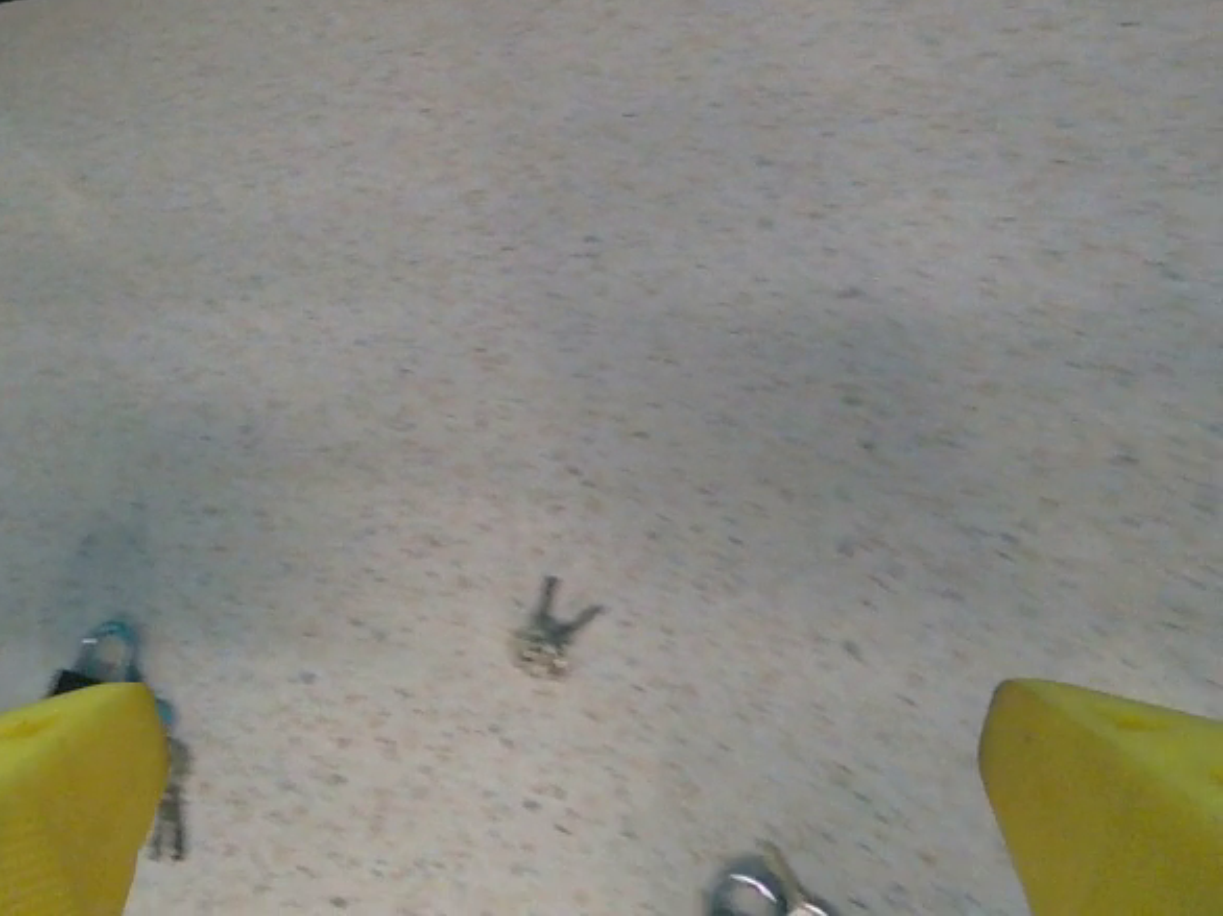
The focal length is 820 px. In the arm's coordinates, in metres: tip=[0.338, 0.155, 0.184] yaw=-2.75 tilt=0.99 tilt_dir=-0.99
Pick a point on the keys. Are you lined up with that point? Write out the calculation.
Keys: at (556, 631)
Going straight down, the gripper lands at: (734, 815)
Offset right in the picture ≈ -0.054 m
Offset up in the picture ≈ 0.059 m
Picture right, in the arm's axes = (cos(yaw), sin(yaw)) = (cos(-2.75), sin(-2.75)) = (-0.924, -0.382)
Picture up, in the arm's axes = (-sin(yaw), cos(yaw)) = (0.382, -0.924)
Move = offset right * picture right + offset up * picture up = -0.054 * (-0.924, -0.382) + 0.059 * (0.382, -0.924) = (0.072, -0.034) m
New position = tip + move = (0.338, 0.155) + (0.072, -0.034) = (0.410, 0.121) m
Length of the move = sqrt(0.072^2 + (-0.034)^2) = 0.080 m
Lined up (within 0.02 m)? 0.080 >= 0.02, so no
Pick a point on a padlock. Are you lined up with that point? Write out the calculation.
Padlock: at (105, 649)
Going straight down, the gripper lands at: (734, 815)
Offset right in the picture ≈ -0.246 m
Offset up in the picture ≈ 0.065 m
Picture right, in the arm's axes = (cos(yaw), sin(yaw)) = (cos(-2.75), sin(-2.75)) = (-0.924, -0.382)
Picture up, in the arm's axes = (-sin(yaw), cos(yaw)) = (0.382, -0.924)
Move = offset right * picture right + offset up * picture up = -0.246 * (-0.924, -0.382) + 0.065 * (0.382, -0.924) = (0.252, 0.034) m
New position = tip + move = (0.338, 0.155) + (0.252, 0.034) = (0.590, 0.189) m
Length of the move = sqrt(0.252^2 + 0.034^2) = 0.254 m
Lined up (within 0.02 m)? 0.254 >= 0.02, so no
